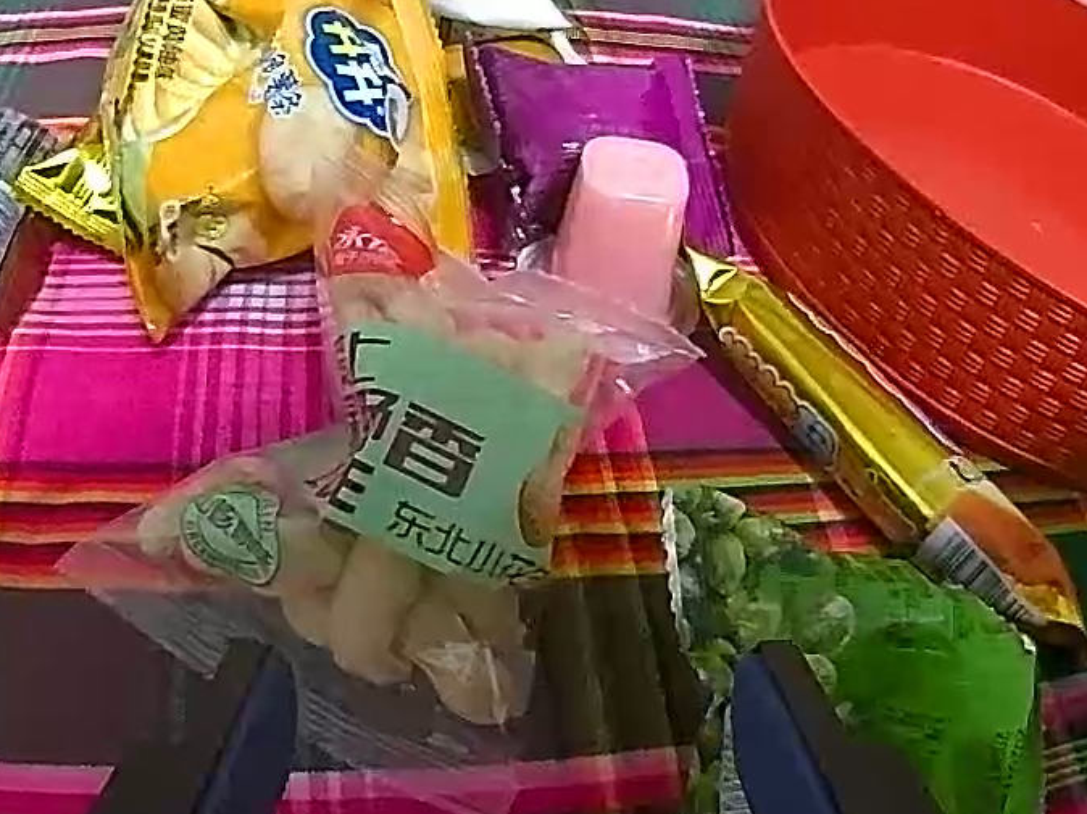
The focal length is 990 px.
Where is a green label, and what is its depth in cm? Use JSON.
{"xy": [460, 431], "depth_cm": 15.1}
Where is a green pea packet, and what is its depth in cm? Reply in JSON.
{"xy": [908, 656], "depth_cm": 14.8}
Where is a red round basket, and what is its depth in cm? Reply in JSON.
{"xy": [1007, 191], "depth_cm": 30.2}
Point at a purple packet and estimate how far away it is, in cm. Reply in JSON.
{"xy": [541, 103], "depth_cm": 24.0}
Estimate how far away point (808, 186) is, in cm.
23.4
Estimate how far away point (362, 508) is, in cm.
14.6
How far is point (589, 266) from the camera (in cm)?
22.6
